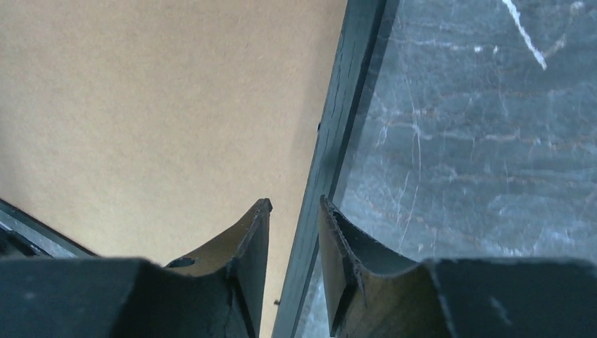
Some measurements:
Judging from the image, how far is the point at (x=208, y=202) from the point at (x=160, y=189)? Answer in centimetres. 4.7
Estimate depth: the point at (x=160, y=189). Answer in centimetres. 24.4
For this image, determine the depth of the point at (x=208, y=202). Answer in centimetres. 22.8
